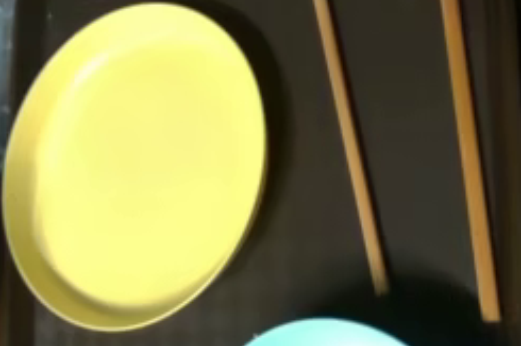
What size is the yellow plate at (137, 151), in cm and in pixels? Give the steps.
Actual size ≈ 18.2 cm
Opposite edges: (133, 7), (133, 327)
Size in the image = 327 - 7 = 320 px
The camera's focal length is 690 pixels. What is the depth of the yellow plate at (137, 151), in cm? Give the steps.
Distance from the camera = focal length × actual size / size in the image = 690 × 18.2 / 320 = 39.2 cm
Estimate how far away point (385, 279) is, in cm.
31.2
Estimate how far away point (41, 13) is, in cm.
45.7
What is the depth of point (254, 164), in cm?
35.2
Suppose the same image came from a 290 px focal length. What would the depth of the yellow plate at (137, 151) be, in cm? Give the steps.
Distance from the camera = focal length × actual size / size in the image = 290 × 18.2 / 320 = 16.5 cm
